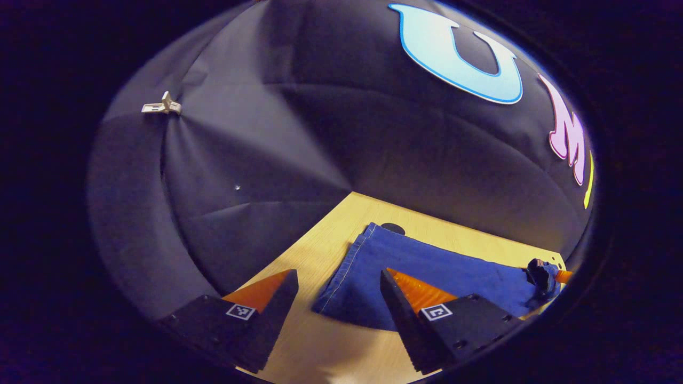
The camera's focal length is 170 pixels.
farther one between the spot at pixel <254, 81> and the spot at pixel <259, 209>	The spot at pixel <259, 209>
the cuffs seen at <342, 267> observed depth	0.221 m
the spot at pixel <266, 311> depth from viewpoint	0.072 m
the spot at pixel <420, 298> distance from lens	0.086 m
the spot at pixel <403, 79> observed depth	0.233 m
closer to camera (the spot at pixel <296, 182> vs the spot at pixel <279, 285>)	The spot at pixel <279, 285>
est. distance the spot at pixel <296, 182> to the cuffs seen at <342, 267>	0.290 m
